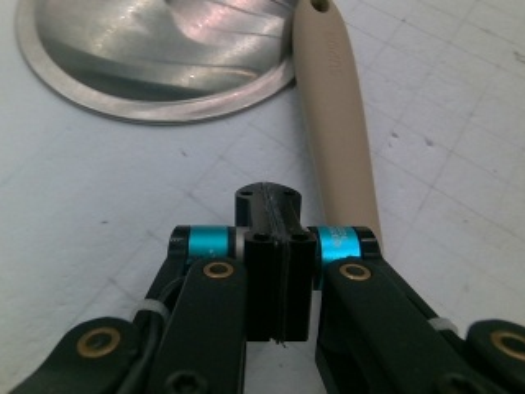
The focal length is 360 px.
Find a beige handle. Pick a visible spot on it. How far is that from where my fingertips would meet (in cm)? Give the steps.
Where the fingertips would meet: pixel (262, 216), depth ≈ 11.2 cm
Beige handle: pixel (322, 51), depth ≈ 14.4 cm
Ahead = object depth − fingertip depth = 14.4 − 11.2 = 3.2 cm
Right of the fingertips ≈ 2.7 cm
Down from the fingertips ≈ -6.5 cm
Distance = √(ahead² + right² + down²) = √(3.2² + 2.7² + (-6.5)²) = 7.7 cm
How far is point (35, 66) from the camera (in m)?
0.151
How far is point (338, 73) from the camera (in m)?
0.139
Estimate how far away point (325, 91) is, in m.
0.135
